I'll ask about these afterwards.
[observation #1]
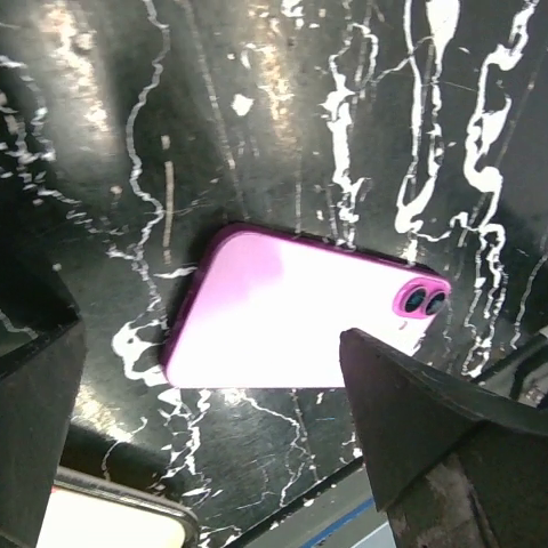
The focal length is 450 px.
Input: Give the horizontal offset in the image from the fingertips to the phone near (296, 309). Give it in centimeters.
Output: 3.4 centimetres right
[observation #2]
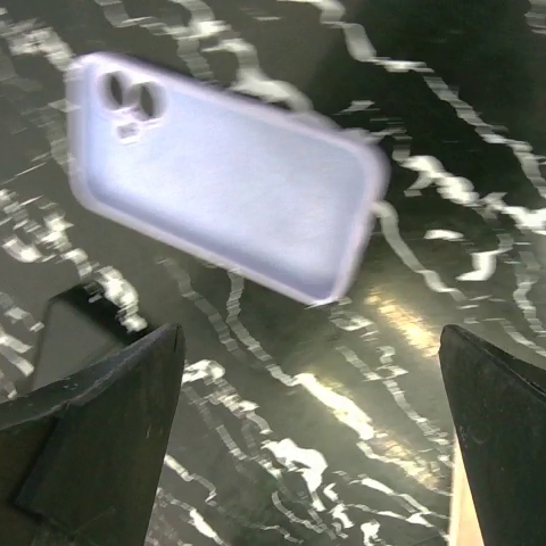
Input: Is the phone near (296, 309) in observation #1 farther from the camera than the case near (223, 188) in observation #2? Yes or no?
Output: no
